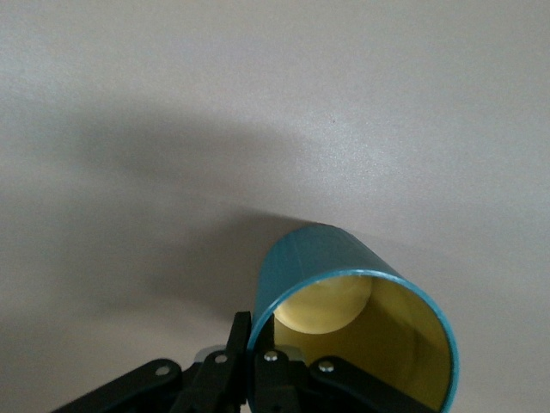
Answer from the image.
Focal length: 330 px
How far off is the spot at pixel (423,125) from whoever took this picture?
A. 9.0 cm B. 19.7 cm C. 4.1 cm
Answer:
B
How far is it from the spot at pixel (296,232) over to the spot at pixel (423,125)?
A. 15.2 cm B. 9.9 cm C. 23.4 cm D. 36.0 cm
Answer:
B
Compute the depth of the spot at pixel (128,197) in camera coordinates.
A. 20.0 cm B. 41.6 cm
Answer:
A
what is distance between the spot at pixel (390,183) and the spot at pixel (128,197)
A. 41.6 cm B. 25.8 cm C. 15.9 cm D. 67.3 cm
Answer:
C
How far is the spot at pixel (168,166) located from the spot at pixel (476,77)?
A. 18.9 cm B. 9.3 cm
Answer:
A
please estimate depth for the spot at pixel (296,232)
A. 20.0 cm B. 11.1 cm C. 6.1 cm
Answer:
A
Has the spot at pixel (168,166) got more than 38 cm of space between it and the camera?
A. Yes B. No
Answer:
B
